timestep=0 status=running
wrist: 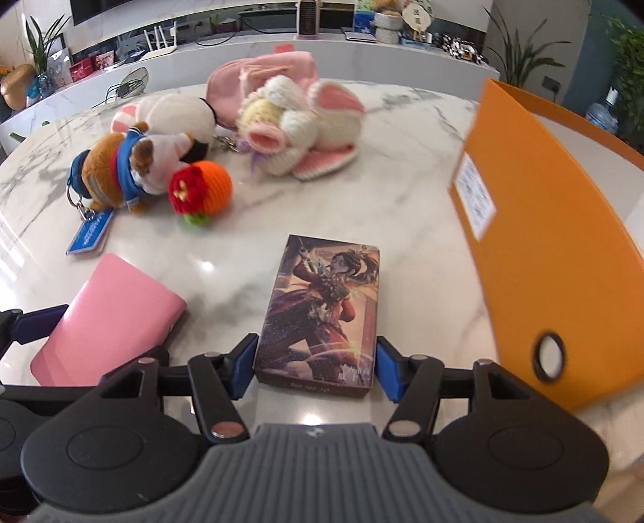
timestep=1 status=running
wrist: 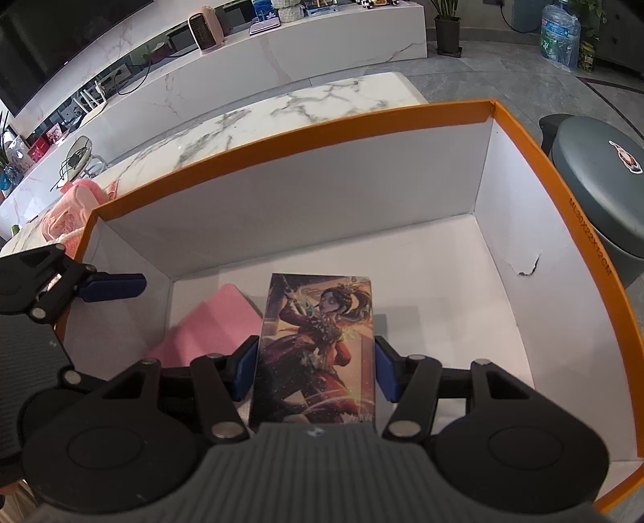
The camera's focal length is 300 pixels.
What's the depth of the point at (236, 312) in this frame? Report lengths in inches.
8.5
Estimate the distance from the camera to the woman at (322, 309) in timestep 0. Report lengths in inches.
5.4
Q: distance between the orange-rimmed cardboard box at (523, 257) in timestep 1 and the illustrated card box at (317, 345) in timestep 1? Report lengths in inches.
5.3
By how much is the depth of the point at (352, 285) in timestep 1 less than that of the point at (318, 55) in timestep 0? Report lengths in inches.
39.5
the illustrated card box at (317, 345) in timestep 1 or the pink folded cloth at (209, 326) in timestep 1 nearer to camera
illustrated card box
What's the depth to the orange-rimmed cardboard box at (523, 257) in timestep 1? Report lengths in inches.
6.0
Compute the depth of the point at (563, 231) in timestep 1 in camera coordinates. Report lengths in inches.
4.2
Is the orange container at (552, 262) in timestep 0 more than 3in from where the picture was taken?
Yes
